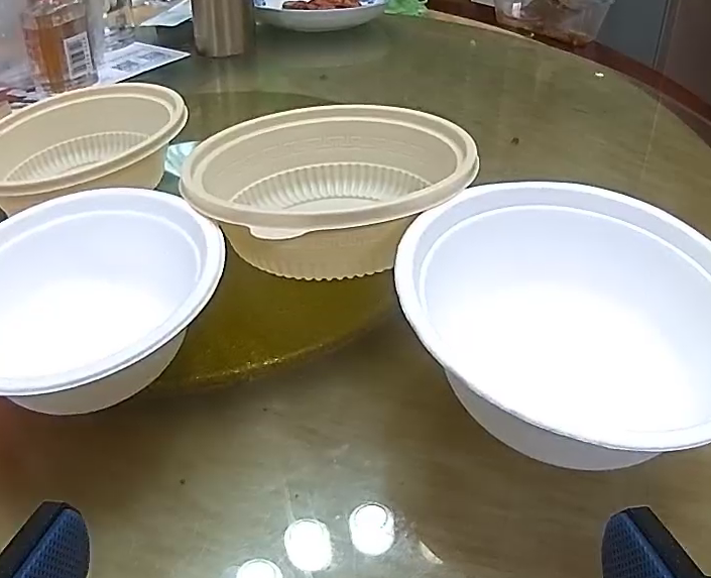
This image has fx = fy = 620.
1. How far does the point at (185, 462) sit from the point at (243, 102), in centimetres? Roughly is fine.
33 centimetres
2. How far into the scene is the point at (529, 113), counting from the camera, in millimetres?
552 millimetres
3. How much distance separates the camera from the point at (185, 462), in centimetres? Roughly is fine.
26 centimetres
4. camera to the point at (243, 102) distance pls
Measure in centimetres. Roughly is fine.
50 centimetres
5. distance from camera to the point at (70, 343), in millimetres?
263 millimetres
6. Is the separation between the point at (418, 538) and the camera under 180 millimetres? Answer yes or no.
No
